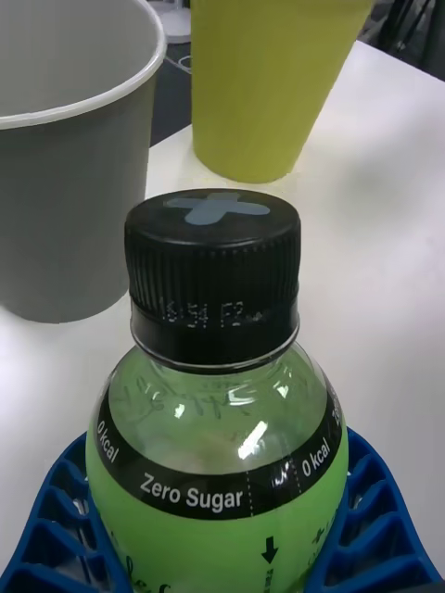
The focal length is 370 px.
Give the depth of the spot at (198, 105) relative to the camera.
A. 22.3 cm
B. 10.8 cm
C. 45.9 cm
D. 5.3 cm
C
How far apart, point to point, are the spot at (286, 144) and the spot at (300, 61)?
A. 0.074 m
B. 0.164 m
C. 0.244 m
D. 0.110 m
D
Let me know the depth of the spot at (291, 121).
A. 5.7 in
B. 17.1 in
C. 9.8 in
B
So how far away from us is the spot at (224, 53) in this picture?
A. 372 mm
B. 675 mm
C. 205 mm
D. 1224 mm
A
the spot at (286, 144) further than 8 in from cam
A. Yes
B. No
A
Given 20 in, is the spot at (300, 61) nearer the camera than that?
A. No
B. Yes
B
